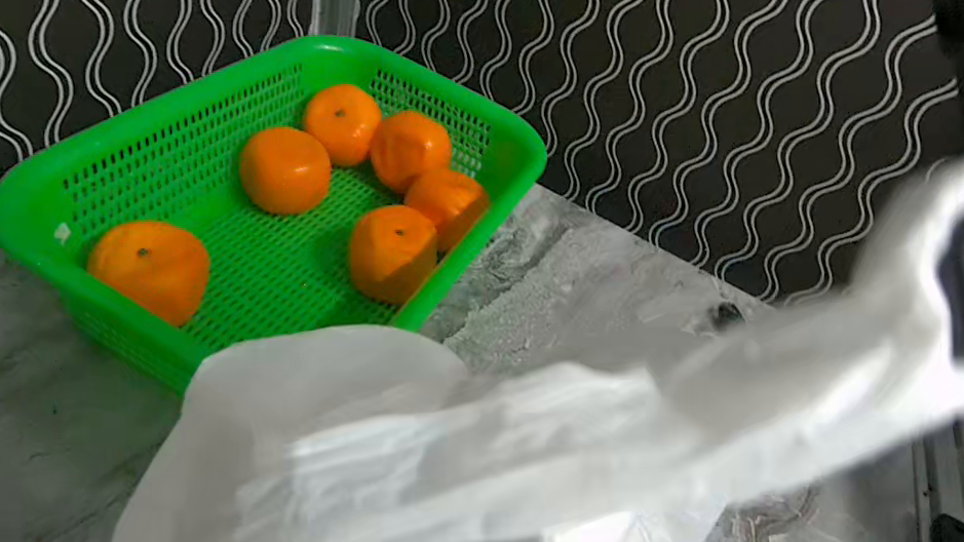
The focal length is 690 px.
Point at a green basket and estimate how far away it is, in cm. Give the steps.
Position in the image: (152, 165)
Edges: (66, 306), (514, 115)
Apparent size = √((514 − 66)² + (306 − 115)²) = 487 px
Real size ≈ 38.8 cm
Depth = focal length × real size / apparent size = 690 × 38.8 / 487 = 55.0 cm
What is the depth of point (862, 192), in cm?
67.8
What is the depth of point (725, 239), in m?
0.765
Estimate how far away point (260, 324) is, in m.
0.510
